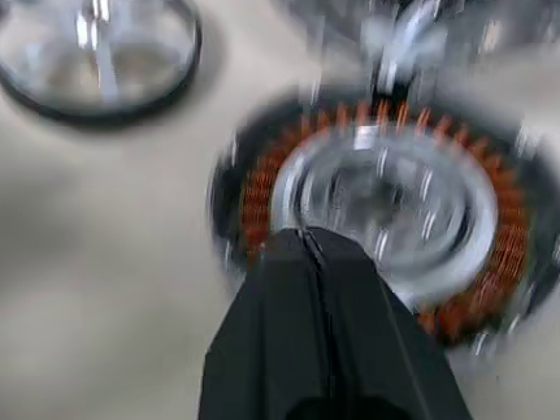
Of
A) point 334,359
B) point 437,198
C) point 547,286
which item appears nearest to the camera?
point 334,359

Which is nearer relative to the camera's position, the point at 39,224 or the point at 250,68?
the point at 39,224

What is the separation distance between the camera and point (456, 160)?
14.9cm

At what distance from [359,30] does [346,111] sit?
0.025 meters

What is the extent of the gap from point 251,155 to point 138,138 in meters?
0.058

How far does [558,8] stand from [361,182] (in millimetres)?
66

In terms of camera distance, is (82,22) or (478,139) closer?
(478,139)

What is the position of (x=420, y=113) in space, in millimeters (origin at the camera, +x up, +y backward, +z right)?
(30, -161, 43)

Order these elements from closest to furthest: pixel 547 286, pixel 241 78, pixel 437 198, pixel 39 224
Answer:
1. pixel 547 286
2. pixel 437 198
3. pixel 39 224
4. pixel 241 78

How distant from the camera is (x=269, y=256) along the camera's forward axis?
0.081 metres

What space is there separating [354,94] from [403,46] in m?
0.021

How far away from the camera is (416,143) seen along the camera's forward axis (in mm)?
153

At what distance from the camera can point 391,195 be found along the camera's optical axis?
0.143m

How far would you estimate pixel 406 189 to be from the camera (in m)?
0.144

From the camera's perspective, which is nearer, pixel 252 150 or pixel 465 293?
pixel 465 293

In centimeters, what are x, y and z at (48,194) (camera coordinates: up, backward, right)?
(0.5, -17.6, -8.2)

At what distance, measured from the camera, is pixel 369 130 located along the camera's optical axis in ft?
0.513

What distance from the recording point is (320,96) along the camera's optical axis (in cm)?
16.4

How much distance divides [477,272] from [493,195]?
0.081ft

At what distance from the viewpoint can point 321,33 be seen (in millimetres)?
158

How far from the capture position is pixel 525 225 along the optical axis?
0.451 feet

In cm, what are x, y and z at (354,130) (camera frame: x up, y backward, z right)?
(2.4, -15.7, 2.2)

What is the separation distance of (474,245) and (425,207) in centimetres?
1.5
